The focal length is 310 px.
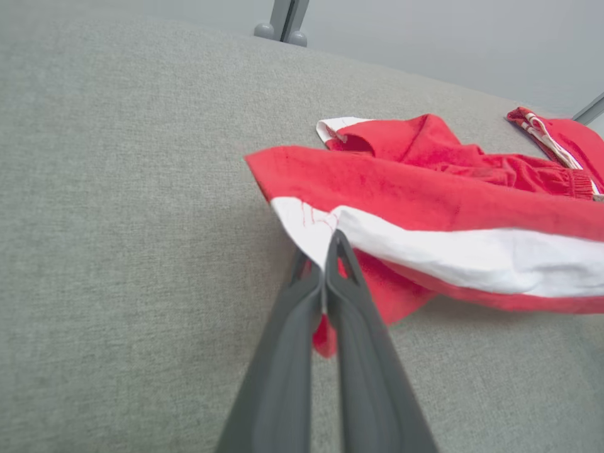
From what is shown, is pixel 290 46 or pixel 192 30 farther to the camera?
pixel 290 46

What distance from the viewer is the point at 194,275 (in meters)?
0.175

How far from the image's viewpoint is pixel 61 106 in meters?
0.211

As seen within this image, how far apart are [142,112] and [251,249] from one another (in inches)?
5.18

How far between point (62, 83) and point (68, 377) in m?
0.197

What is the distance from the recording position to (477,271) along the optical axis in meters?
0.136

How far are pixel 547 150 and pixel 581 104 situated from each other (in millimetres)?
872

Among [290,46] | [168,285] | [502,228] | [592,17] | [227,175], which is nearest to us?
[502,228]

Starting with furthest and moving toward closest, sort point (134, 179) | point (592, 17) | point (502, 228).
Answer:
point (592, 17), point (134, 179), point (502, 228)

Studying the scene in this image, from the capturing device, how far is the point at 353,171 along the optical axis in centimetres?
14.1

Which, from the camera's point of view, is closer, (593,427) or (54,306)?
(54,306)

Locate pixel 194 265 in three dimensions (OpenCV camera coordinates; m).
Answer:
(-0.059, 0.021, 0.178)

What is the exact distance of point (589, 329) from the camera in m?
0.252

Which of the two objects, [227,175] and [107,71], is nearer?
[227,175]

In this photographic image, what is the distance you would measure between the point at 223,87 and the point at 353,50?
0.543 metres

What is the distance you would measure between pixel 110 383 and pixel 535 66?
110.9 centimetres

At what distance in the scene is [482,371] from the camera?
201 millimetres

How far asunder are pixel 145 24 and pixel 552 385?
469 mm

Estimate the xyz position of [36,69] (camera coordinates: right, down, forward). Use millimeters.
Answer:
(-189, -112, 225)

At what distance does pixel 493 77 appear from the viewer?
805 millimetres

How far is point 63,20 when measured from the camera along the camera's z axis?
0.882 feet

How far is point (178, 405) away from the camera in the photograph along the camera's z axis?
14.5 centimetres

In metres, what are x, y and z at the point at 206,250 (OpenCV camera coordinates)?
(-0.054, 0.014, 0.184)
